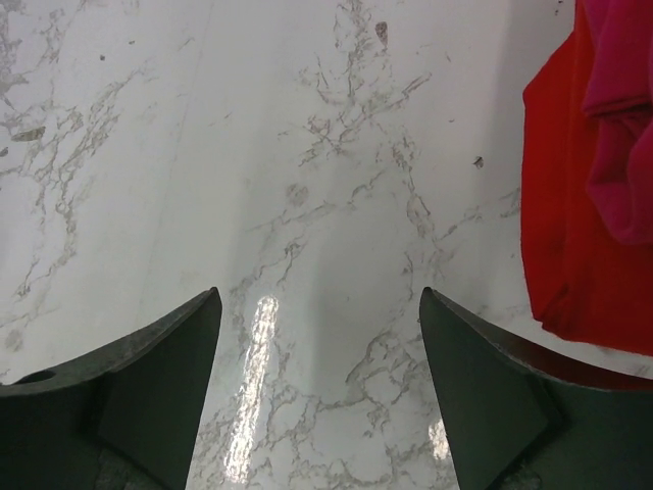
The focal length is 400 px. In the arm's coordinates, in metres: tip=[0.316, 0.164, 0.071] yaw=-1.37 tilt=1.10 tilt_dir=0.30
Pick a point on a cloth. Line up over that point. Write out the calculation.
Cloth: pixel (588, 281)
Spot straight below the gripper: (343, 310)
Offset right in the picture ≈ 0.081 m
Offset up in the picture ≈ 0.001 m
Picture right, in the arm's axes = (cos(yaw), sin(yaw)) = (cos(-1.37), sin(-1.37)) = (0.199, -0.980)
Picture up, in the arm's axes = (-sin(yaw), cos(yaw)) = (0.980, 0.199)
Move = offset right × picture right + offset up × picture up = 0.081 × (0.199, -0.980) + 0.001 × (0.980, 0.199) = (0.017, -0.079) m
New position = tip + move = (0.316, 0.164) + (0.017, -0.079) = (0.333, 0.085) m
Distance to move = √(0.017² + (-0.079)²) = 0.081 m
Lined up before the move (within 0.02 m)? 0.081 ≥ 0.02, so no
